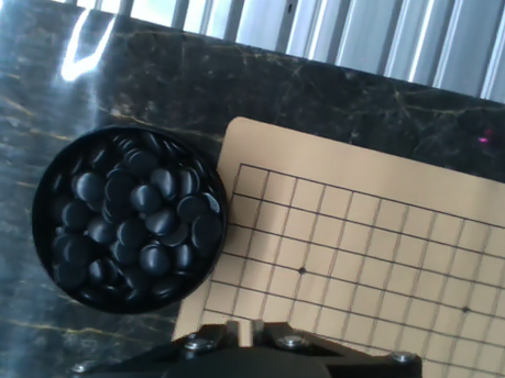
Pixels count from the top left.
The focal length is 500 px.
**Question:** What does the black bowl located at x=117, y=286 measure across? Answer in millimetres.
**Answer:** 129

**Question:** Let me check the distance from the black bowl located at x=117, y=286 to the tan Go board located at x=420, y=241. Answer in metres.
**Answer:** 0.234

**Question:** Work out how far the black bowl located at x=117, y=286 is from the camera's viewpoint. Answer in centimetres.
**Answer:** 34.6

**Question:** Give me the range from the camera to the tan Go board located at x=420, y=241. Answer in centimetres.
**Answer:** 39.4

